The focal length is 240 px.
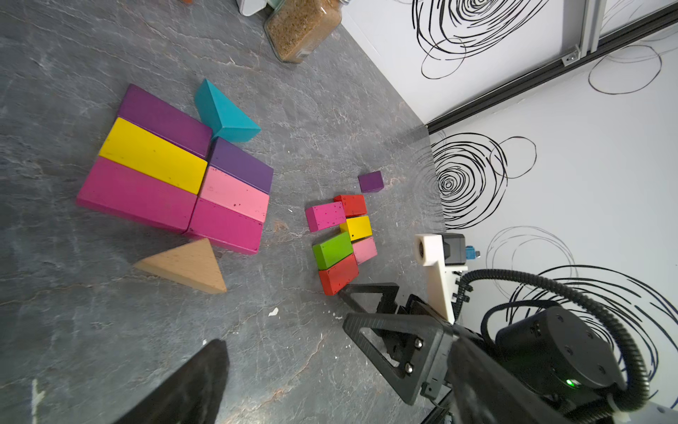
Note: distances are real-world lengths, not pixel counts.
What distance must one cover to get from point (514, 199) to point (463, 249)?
0.591 metres

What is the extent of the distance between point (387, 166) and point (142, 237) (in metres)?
0.438

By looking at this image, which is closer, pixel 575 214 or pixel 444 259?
pixel 444 259

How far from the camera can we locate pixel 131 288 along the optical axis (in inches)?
6.21

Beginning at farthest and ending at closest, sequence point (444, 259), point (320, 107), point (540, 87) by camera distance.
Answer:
1. point (540, 87)
2. point (320, 107)
3. point (444, 259)

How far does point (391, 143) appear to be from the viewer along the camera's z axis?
1.827 feet

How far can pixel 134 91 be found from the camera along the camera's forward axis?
0.172m

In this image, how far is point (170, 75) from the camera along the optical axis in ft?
0.681

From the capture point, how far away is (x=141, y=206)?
0.160m

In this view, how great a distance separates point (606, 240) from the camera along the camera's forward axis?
0.557 m

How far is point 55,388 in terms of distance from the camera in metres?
0.126

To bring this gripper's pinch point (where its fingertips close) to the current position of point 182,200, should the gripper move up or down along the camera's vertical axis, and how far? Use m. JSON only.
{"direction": "up", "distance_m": 0.061}

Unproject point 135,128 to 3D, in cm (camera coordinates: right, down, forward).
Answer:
(-14.1, -5.6, 16.7)

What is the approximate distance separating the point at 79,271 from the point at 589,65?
1.048 metres

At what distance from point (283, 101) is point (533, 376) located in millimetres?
371

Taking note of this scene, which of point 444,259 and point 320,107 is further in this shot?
point 320,107

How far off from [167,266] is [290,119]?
223 millimetres

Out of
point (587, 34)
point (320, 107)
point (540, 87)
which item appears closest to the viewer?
point (320, 107)

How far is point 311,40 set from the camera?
0.999 ft

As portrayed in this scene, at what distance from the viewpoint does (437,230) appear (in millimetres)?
674

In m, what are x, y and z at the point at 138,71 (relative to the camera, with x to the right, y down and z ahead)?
(-0.158, -0.106, 0.189)

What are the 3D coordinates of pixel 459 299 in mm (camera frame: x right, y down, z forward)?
(133, 86, 256)

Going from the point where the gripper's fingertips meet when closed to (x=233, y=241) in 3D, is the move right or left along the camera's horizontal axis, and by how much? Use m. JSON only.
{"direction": "left", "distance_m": 0.088}

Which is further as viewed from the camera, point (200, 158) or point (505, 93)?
point (505, 93)

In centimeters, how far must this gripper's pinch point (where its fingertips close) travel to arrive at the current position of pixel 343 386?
23.3

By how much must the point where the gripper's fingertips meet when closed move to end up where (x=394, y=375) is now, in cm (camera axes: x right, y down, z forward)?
(4.9, 7.7, 10.6)

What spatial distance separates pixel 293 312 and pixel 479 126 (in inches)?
32.89
